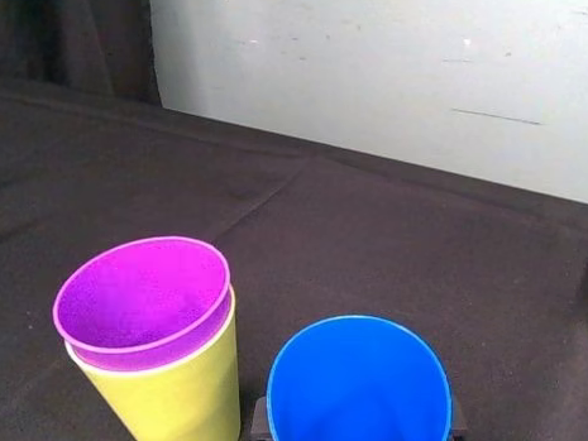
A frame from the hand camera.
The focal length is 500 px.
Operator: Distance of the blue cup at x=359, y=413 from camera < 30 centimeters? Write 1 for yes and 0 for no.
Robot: 1
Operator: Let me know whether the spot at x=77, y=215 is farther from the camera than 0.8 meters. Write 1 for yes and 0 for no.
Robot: 0
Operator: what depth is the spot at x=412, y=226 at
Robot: Its depth is about 36.8 centimeters.
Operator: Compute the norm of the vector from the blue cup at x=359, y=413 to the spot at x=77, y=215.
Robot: Estimated: 31.9 centimeters.
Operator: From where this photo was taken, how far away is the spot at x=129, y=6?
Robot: Roughly 77.1 centimeters.
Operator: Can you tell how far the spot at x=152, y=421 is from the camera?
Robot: Approximately 18.5 centimeters.
